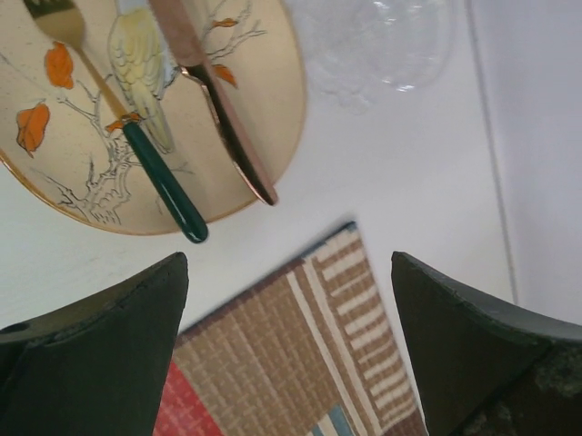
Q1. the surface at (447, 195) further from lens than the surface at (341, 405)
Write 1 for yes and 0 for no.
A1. 1

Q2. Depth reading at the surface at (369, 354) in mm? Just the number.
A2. 367

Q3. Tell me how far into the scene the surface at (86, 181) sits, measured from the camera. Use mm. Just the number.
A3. 211

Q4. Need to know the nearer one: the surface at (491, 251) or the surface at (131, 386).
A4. surface at (131, 386)

